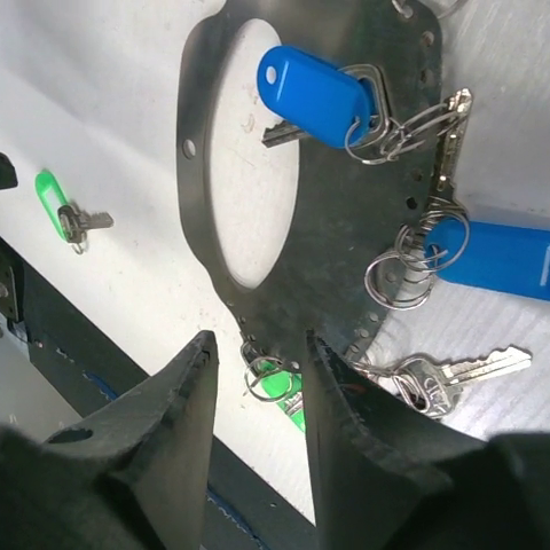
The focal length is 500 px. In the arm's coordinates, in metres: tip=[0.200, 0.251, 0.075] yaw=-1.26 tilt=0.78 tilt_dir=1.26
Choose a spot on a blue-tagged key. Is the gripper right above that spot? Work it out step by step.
Blue-tagged key: pixel (315, 94)
Going straight down, the gripper lands at: (354, 273)
Gap right in the picture ~ -0.015 m
Gap up in the picture ~ 0.065 m
Picture right, in the arm's axes = (cos(yaw), sin(yaw)) = (cos(-1.26), sin(-1.26)) = (0.306, -0.952)
Picture up, in the arm's axes = (-sin(yaw), cos(yaw)) = (0.952, 0.306)
Move = gap right * picture right + gap up * picture up = -0.015 * (0.306, -0.952) + 0.065 * (0.952, 0.306) = (0.057, 0.034) m
Goal = tip + move = (0.200, 0.251) + (0.057, 0.034) = (0.257, 0.285) m
Distance to move = sqrt(0.057**2 + 0.034**2) = 0.066 m
Lined up (within 0.02 m)? 0.066 >= 0.02, so no
